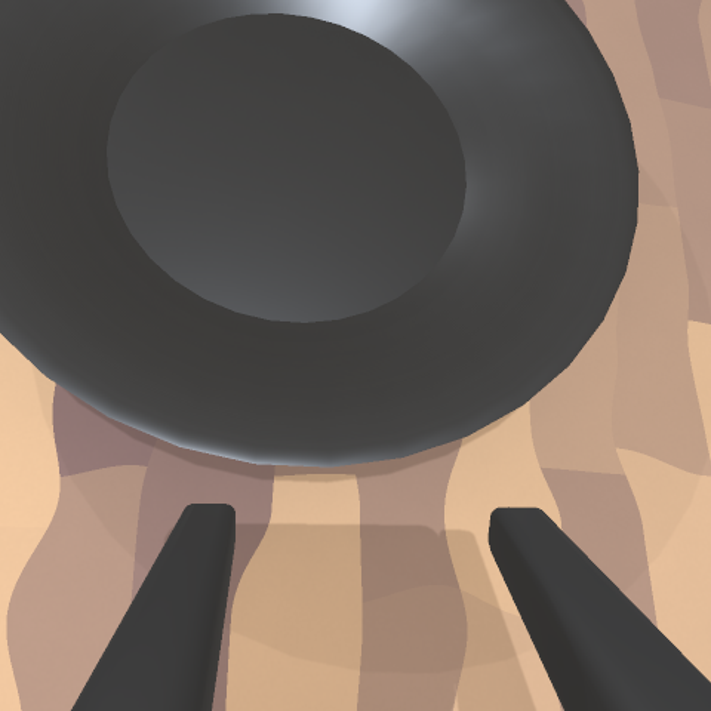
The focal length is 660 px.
Tell me how the hand must move, in its own frame, to be at the plate near 283,209. Report lengths in mm. Return JSON. Positive means left and down and forward.
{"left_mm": 11, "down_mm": -35, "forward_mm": 66}

How far forward along the tool axis does the spot at 8,92 sit relative to the gripper's fingertips, in mm? Return JSON.
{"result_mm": 62}

Is the spot at 702,169 left or right of the gripper, and by how much, in mm? Return JSON. Count left as positive.
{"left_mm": -93}

